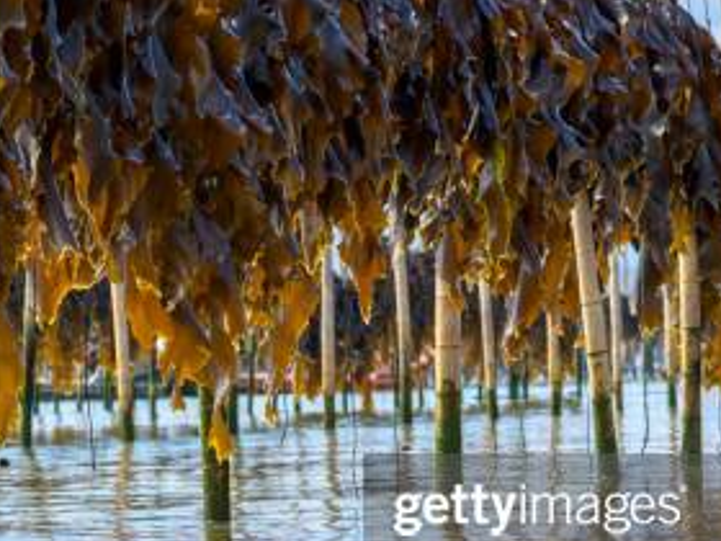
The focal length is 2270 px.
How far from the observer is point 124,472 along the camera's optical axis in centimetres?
1697

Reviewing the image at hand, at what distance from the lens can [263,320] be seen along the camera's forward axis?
955 cm

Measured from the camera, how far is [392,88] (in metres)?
9.79

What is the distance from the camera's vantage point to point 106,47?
7.34 meters

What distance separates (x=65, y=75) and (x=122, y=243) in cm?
84

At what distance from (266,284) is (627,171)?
3.63 meters

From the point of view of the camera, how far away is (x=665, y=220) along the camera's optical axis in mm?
12645

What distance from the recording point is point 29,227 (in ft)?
27.2

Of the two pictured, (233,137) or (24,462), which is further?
(24,462)

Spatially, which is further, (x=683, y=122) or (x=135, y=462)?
(x=135, y=462)

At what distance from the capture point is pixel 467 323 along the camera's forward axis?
47560 mm

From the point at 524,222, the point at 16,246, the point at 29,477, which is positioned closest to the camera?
the point at 16,246

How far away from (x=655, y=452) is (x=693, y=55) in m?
7.23

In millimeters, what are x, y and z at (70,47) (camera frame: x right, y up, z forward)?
(-888, 684, 6958)

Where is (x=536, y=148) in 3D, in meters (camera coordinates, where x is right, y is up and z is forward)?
(0.82, 0.57, 10.72)

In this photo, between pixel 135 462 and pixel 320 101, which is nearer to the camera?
pixel 320 101

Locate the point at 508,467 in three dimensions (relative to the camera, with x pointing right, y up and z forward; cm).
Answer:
(110, -146, 1693)

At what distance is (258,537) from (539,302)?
2243 mm

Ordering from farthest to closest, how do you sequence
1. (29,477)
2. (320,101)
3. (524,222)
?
(29,477) → (524,222) → (320,101)

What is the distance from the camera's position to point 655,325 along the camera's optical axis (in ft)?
43.9

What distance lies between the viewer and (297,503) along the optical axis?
1265cm

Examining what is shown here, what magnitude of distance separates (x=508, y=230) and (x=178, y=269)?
3.37 m

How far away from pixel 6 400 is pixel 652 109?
18.3ft
